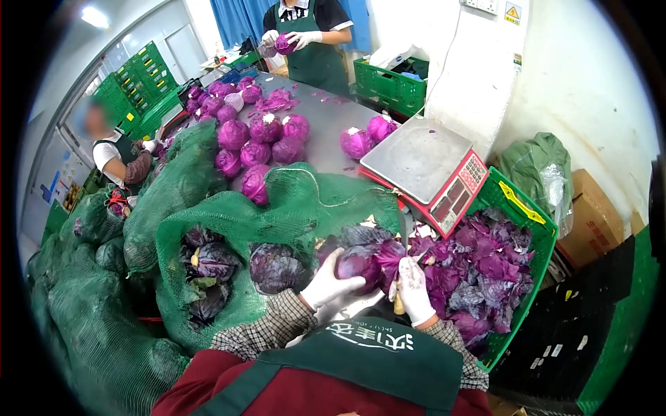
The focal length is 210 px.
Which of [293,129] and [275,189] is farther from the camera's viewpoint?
[293,129]

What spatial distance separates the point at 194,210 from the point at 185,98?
169.3cm

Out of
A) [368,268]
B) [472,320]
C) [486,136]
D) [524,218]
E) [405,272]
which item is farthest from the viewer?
[486,136]

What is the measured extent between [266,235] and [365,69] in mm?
1382

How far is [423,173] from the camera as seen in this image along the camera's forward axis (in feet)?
1.672

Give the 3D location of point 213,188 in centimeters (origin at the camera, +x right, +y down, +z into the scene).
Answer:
(-43.7, -7.1, 63.6)

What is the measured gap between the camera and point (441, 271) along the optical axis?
510 millimetres

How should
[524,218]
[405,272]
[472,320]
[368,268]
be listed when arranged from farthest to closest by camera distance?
1. [524,218]
2. [472,320]
3. [368,268]
4. [405,272]

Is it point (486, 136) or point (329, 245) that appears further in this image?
point (486, 136)

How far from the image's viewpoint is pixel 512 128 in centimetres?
100.4

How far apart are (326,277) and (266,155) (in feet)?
1.703

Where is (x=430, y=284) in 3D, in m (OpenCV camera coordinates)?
(0.242, 0.203, 0.515)

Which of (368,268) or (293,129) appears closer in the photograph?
(368,268)

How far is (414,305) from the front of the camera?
33.5 centimetres

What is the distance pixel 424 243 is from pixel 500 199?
52.6 cm

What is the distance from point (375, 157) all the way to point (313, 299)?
39.5 cm

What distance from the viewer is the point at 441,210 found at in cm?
50.0

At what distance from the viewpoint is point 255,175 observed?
0.589 meters

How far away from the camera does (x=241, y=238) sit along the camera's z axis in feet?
1.627

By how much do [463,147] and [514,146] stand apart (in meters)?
0.710

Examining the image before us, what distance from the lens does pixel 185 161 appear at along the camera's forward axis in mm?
580

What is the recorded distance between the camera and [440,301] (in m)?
0.502

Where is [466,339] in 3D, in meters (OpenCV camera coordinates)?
(0.381, 0.392, 0.469)
